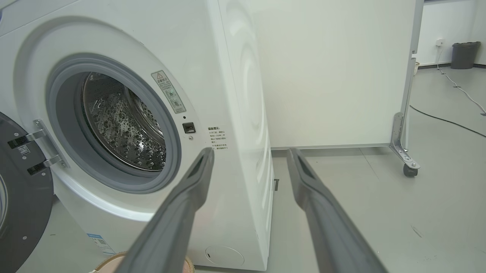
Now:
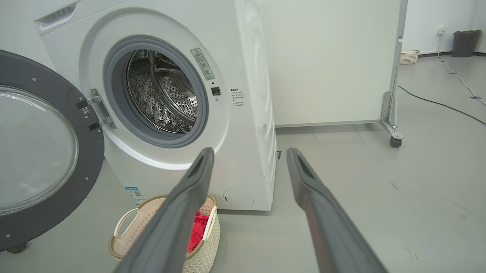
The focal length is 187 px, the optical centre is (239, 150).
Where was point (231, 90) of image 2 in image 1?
[209, 129]
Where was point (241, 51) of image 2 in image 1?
[221, 77]
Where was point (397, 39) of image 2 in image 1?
[410, 54]
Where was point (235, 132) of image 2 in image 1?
[217, 182]
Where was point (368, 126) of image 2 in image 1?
[377, 149]
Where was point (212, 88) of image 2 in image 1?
[184, 124]
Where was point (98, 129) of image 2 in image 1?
[43, 172]
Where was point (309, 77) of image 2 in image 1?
[309, 96]
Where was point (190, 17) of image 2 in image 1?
[147, 28]
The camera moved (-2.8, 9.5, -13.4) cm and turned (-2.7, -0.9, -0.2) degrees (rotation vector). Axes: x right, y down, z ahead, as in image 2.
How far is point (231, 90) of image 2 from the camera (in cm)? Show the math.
In image 1: (209, 129)
Lens distortion: small
Corrected for the turn = (209, 129) rotated by (2.7, 0.9, 0.2) degrees = (212, 120)
Shift in y = 120 - 90 = 30 px
Pixels from centre = 120 - 150 = -30 px
Depth = (focal length * move down - pixels from centre * move ahead) / shift = (187 * 9.5 - (-30) * (-13.4)) / 30 = (1776.5 - 402) / 30 = 1374.5 / 30 = 45.8 cm
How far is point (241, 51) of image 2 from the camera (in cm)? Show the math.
In image 1: (221, 77)
Lens distortion: small
Corrected for the turn = (221, 77) rotated by (2.7, 0.9, 0.2) degrees = (224, 67)
Shift in x = 224 - 241 = -17 px
Pixels from centre = 224 - 239 = -15 px
Depth = (focal length * move right - pixels from centre * move ahead) / shift = (187 * (-2.8) - (-15) * (-13.4)) / (-17) = (-523.6 - 201) / (-17) = -724.6 / (-17) = 42.6 cm
